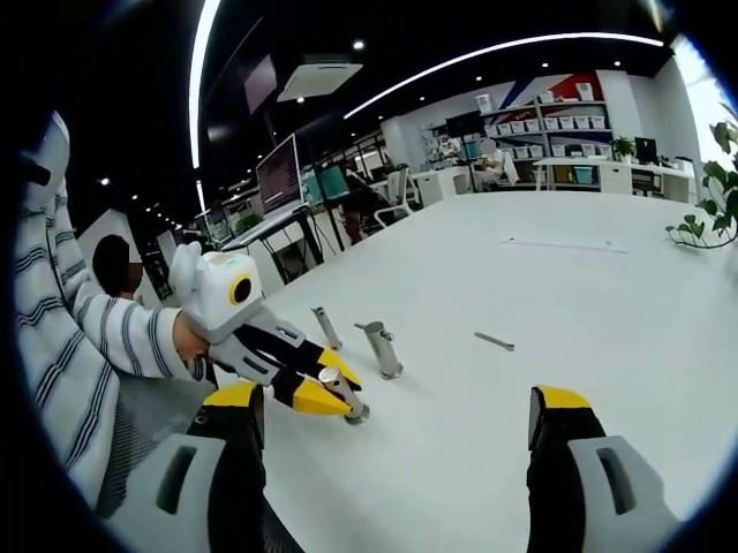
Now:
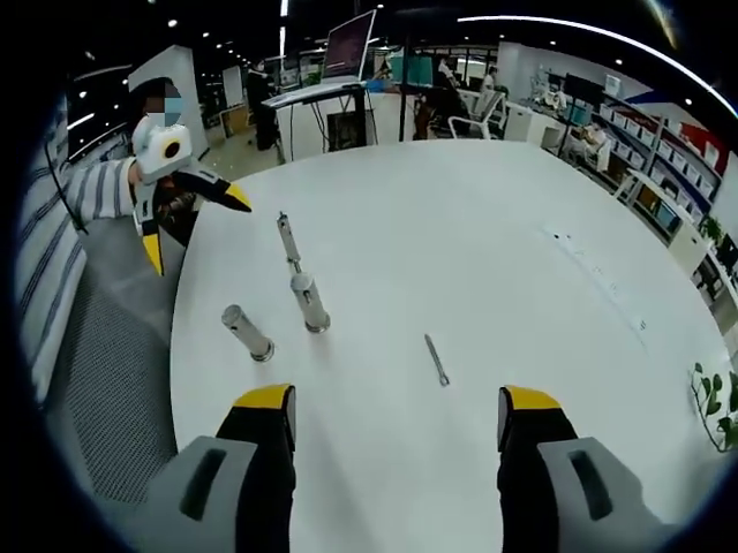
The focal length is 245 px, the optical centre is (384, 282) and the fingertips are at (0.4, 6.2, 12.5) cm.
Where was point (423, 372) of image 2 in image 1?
[490, 352]
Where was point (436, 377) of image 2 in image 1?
[502, 349]
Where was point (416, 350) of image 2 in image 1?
[475, 344]
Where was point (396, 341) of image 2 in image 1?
[458, 348]
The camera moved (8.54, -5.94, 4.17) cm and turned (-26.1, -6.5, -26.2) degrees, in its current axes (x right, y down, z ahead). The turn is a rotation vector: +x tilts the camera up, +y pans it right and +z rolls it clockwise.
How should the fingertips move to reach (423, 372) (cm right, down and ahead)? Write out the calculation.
In image 1: (490, 352)
Lens distortion: too large to triangulate
Estimated depth ≈ 19.7 cm
Right of the camera ≈ 3.3 cm
Down from the camera ≈ 7.7 cm
Offset = (right, down, depth) − fingertips = (3.3, 7.7, 19.7) − (0.4, 6.2, 12.5) = (2.9, 1.5, 7.2) cm
Is that point where the fingertips would close? no
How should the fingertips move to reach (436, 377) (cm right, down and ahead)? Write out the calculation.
In image 1: (502, 349)
Lens distortion: too large to triangulate
Estimated depth ≈ 19.3 cm
Right of the camera ≈ 4.4 cm
Down from the camera ≈ 8.1 cm
Offset = (right, down, depth) − fingertips = (4.4, 8.1, 19.3) − (0.4, 6.2, 12.5) = (4.0, 1.9, 6.8) cm
Is that point where the fingertips would close? no
